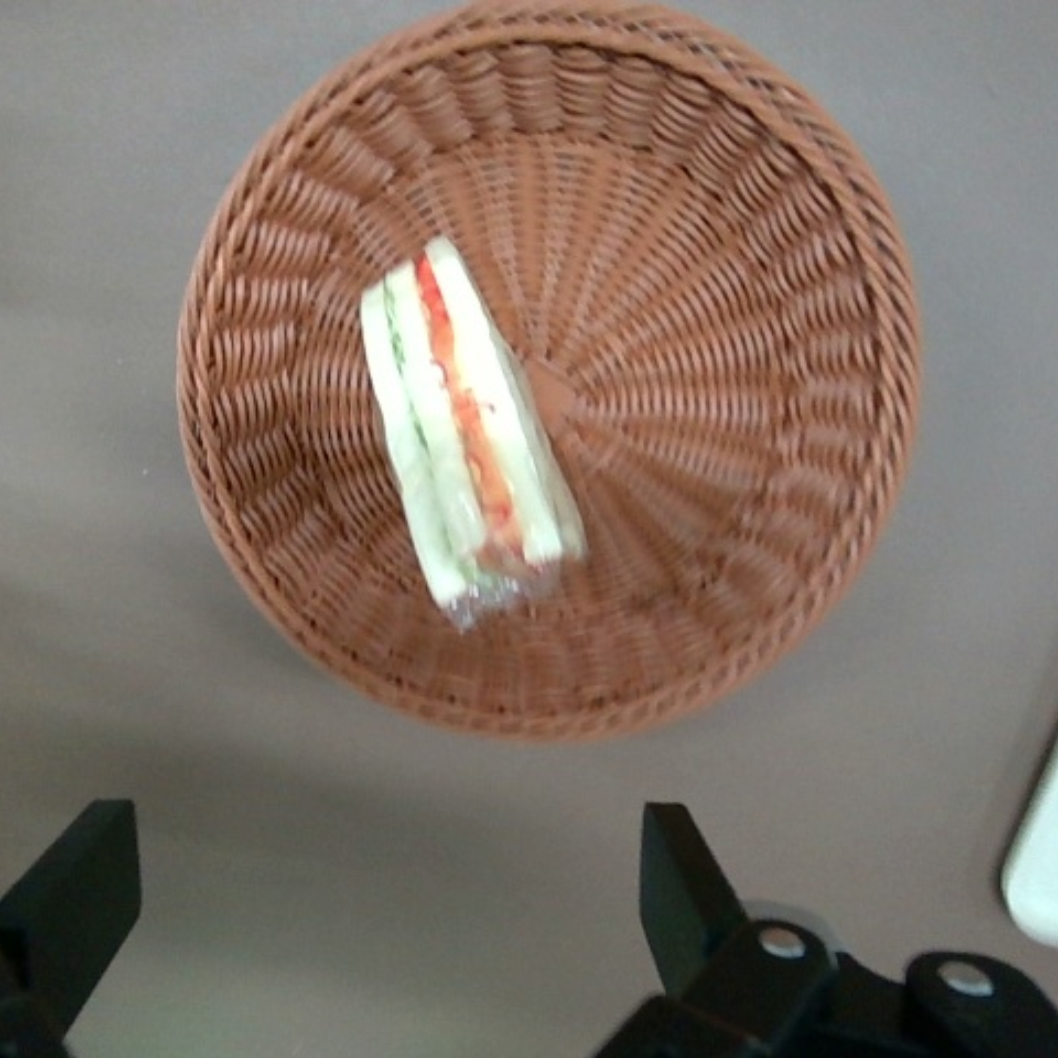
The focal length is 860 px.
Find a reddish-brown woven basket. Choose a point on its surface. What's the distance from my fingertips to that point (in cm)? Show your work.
Where the fingertips would meet: pixel (396, 814), depth ~ 16.3 cm
Reddish-brown woven basket: pixel (677, 236), depth ~ 36.0 cm
Ahead = object depth - fingertip depth = 36.0 - 16.3 = 19.7 cm
Right of the fingertips ~ 10.4 cm
Down from the fingertips ~ -18.0 cm
Distance = sqrt(ahead**2 + right**2 + down**2) = sqrt(19.7**2 + 10.4**2 + (-18.0)**2) = 28.6 cm
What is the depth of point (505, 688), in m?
0.39
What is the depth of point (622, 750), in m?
0.44
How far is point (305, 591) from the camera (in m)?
0.38
